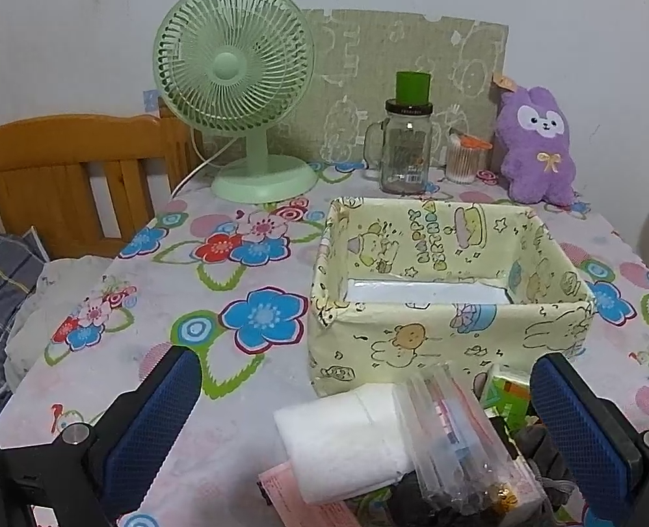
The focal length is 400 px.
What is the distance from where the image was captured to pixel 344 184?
25.26 inches

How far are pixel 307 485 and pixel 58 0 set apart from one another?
0.933m

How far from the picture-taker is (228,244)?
0.488 meters

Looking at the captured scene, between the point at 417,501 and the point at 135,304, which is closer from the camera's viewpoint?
the point at 417,501

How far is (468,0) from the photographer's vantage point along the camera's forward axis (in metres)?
0.540

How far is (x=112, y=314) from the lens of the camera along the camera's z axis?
37.5 centimetres

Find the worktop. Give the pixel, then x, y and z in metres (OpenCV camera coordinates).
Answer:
[243, 237], at (-0.103, -0.032, 0.501)

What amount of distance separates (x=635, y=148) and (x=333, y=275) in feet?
2.528

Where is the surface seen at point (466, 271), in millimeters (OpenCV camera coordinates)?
(141, 10, 382)

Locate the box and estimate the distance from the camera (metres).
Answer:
(451, 321), 0.236 metres

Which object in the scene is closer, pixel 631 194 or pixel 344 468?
pixel 344 468

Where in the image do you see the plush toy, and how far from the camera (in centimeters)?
(539, 146), 55.2 centimeters

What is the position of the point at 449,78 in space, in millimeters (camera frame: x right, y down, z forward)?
(215, -324, 626)

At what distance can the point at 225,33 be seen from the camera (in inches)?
16.24

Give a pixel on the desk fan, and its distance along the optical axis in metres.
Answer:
(233, 68), 0.435 metres

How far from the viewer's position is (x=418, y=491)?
0.194m

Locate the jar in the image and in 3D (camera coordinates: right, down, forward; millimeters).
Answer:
[409, 153], at (125, -163, 568)

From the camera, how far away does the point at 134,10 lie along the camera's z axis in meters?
0.583

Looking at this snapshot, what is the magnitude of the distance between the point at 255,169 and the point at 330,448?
0.485 metres

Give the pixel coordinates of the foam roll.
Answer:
(347, 438)

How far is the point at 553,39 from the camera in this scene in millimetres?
551

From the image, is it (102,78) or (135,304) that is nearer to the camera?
(135,304)

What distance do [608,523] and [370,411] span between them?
7.47 inches
